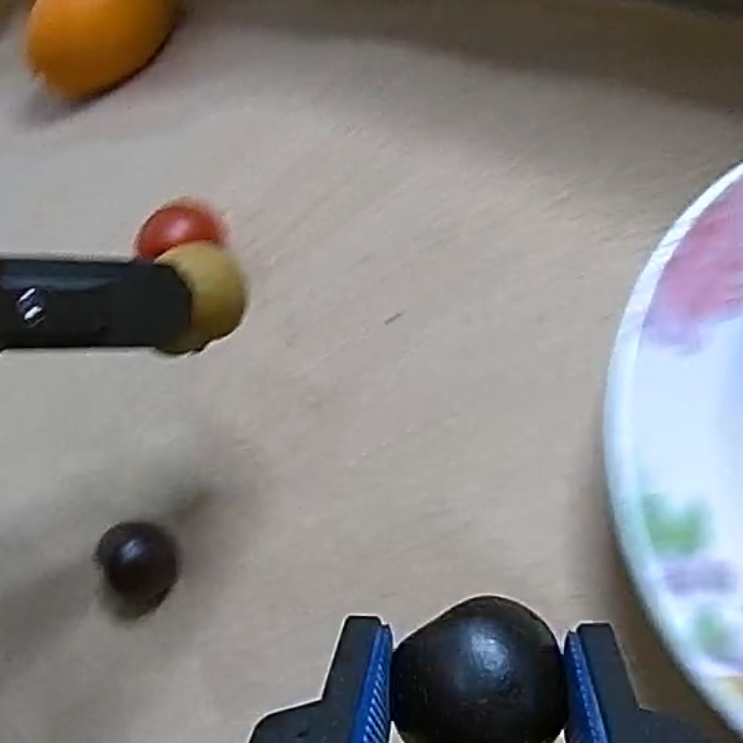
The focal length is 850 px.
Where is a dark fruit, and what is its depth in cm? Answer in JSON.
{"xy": [480, 686], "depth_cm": 10.8}
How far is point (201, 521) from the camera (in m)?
0.227
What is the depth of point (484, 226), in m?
0.247
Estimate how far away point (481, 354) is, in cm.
22.7
